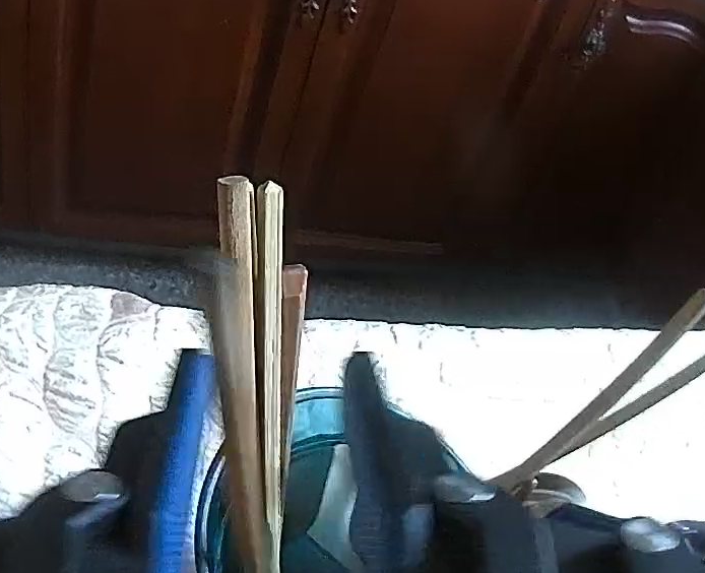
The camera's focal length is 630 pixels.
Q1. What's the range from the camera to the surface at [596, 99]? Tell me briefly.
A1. Approximately 973 millimeters.

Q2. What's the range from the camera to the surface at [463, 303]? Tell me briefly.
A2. Approximately 1241 millimeters.

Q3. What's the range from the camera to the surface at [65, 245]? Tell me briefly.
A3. Approximately 1064 millimeters.

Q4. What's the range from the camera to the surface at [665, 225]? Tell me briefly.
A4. Approximately 1195 millimeters.

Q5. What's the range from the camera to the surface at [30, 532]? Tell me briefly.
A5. Approximately 71 millimeters.

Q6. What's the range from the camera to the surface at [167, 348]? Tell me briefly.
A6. Approximately 319 millimeters.

